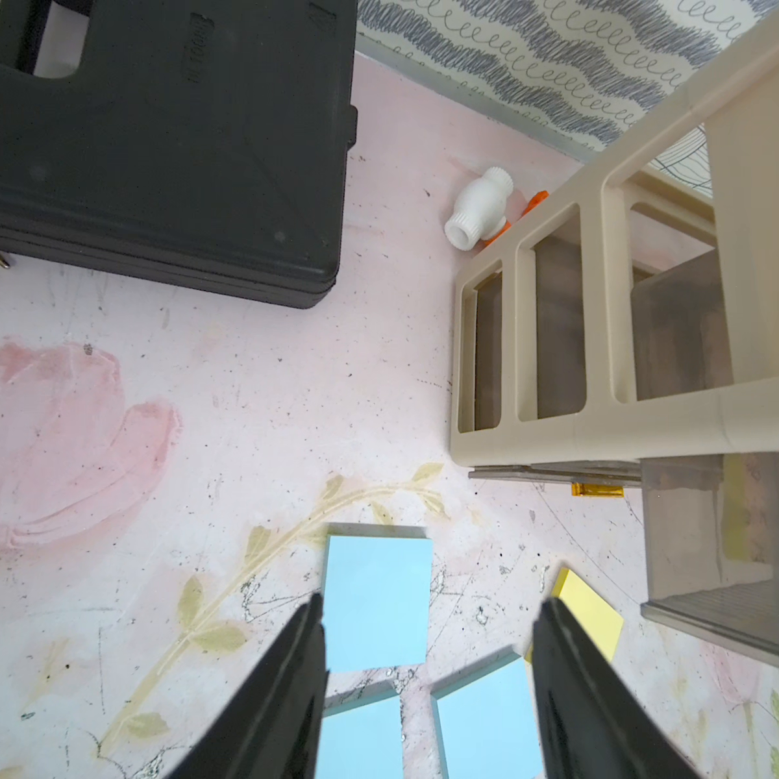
lateral delta fingertips to the white valve at (476,220)
=> 3.8 cm to the right
What's the lateral misalignment of the black case at (160,166) relative to the jaws?
=> 14.3 cm to the left
On the wrist camera, does the arm need to shift up or down to be pointed dead at the white valve at (476,220)?
=> Up
